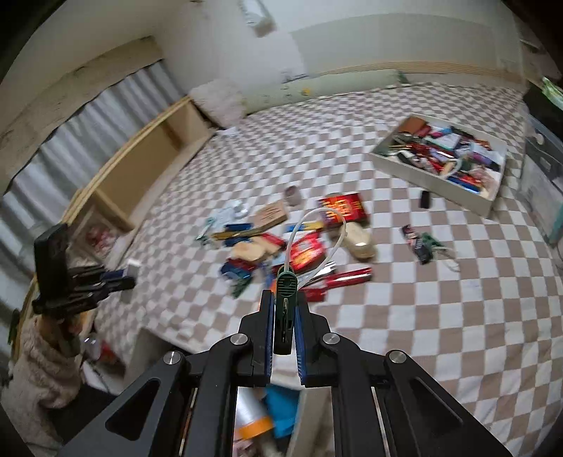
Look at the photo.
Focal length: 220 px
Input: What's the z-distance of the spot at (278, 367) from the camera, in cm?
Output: 29.5 cm
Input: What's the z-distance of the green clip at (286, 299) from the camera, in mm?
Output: 115 mm
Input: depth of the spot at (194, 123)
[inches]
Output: 41.2 in
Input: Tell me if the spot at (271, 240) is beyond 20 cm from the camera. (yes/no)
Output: yes
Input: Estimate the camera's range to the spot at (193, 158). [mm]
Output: 1000 mm
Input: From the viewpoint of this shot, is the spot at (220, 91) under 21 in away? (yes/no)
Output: no
